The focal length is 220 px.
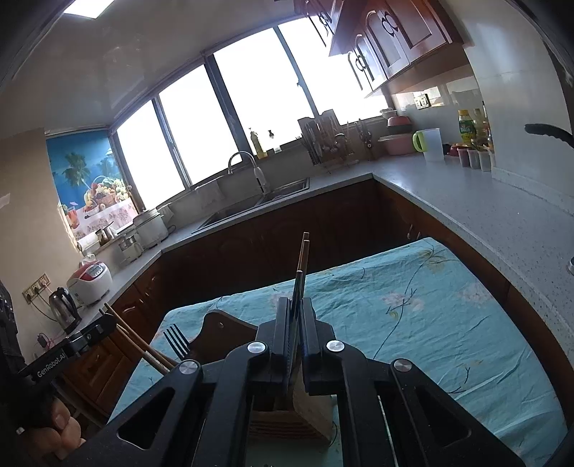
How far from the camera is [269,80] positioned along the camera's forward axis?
4.734 ft

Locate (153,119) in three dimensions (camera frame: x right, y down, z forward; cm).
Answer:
(-135.8, -125.1, 158.9)

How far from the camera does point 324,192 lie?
1.100 m

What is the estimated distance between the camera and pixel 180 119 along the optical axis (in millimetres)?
1614

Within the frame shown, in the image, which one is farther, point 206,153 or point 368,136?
point 206,153

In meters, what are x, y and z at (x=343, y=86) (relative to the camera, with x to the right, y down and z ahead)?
(0.418, -1.295, 1.412)

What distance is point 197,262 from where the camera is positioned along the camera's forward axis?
1348 millimetres

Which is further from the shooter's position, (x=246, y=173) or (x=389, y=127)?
(x=246, y=173)

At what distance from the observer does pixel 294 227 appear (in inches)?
47.19

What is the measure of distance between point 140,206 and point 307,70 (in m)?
2.097

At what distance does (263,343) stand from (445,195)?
63.8 centimetres

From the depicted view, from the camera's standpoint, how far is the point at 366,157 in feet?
4.437

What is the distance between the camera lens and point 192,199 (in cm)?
173.0

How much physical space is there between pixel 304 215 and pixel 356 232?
0.979ft

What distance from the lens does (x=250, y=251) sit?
1.284 metres

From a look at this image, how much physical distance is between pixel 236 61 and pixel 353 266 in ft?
6.449

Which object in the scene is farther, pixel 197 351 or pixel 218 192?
pixel 218 192
